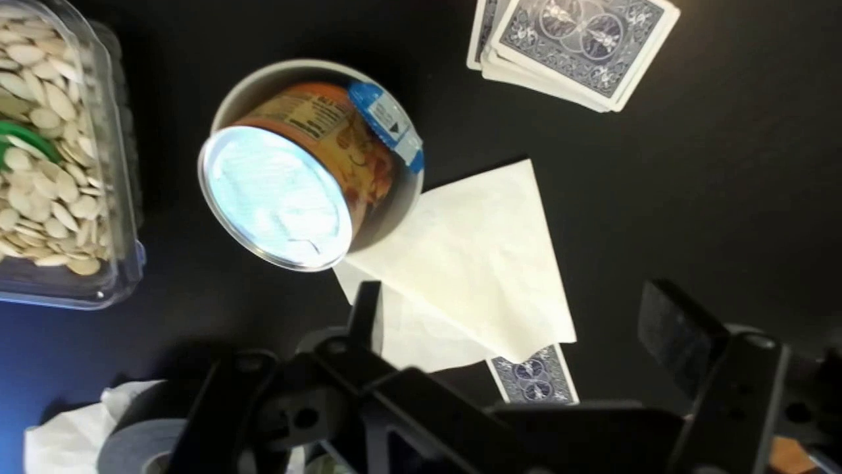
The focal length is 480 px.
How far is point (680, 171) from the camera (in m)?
0.333
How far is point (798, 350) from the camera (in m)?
0.411
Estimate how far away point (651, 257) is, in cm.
36.7
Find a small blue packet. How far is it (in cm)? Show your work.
Pixel: (378, 107)
Endpoints: (356, 81), (424, 163)
Size in the image = √((424 − 356)² + (163 − 81)²) = 107 px
True size ≈ 5.0 cm
Distance = focal length × true size ÷ size in the image = 480 × 5.0 ÷ 107 = 22.4 cm
